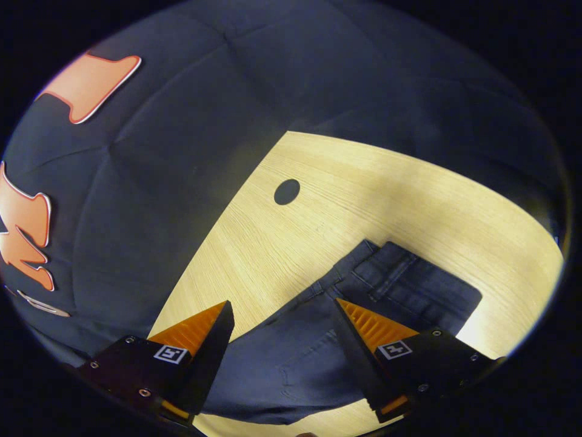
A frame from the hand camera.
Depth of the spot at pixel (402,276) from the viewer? Roughly 17.8 cm.
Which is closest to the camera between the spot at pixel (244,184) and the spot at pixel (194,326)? The spot at pixel (194,326) is closer to the camera.
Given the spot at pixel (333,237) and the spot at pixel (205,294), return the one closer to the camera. I'd say the spot at pixel (333,237).
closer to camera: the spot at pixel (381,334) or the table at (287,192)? Looks like the spot at pixel (381,334).
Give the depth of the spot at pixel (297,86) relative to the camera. Depth: 38.7 cm.
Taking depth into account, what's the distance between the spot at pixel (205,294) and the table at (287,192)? Approximately 30.8 cm.
